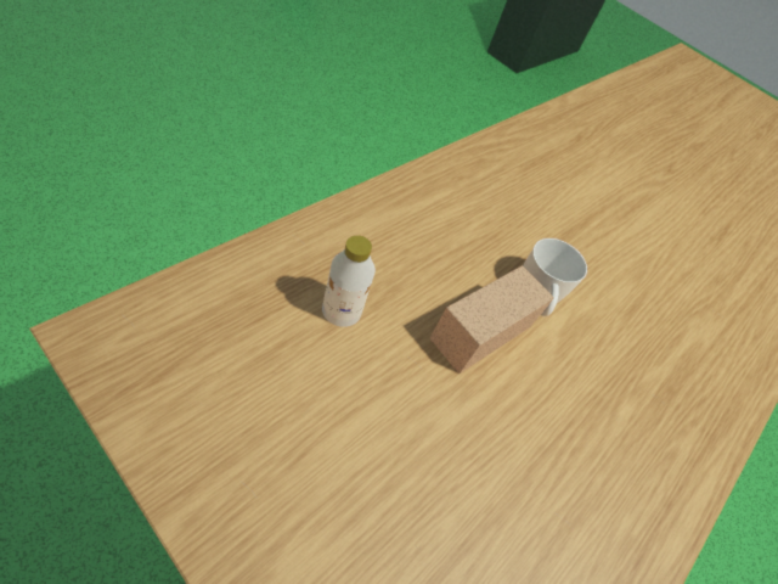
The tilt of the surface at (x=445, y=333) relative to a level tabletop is 90 degrees.
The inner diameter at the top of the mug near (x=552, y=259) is 3.2 inches.
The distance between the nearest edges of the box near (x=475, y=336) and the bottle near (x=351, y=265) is 3.8 inches.
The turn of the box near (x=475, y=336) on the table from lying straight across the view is 38 degrees.
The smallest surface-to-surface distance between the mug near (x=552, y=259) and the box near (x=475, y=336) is 0.2 inches.
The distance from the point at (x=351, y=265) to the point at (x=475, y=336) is 6.7 inches.
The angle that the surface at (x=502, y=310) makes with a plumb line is 90 degrees.
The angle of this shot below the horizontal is 51 degrees.
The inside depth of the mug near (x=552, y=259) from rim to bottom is 2.5 inches.
